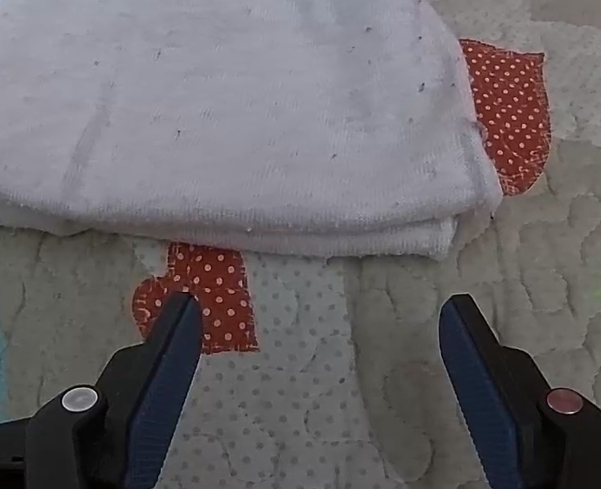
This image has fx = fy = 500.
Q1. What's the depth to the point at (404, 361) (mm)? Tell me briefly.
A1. It's 139 mm away.

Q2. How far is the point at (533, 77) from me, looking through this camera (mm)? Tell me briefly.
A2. It's 193 mm away.

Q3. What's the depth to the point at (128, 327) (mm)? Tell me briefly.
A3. Looks like 149 mm.

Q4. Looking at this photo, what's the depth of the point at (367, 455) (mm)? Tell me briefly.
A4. The point at (367, 455) sits about 126 mm away.

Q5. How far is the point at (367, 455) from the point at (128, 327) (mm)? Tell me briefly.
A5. The distance is about 81 mm.

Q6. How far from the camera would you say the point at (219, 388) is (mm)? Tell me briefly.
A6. Close to 139 mm.

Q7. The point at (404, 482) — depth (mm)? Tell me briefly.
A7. Somewhere near 122 mm.

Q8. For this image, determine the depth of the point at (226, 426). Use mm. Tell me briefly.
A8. It's roughly 133 mm from the lens.

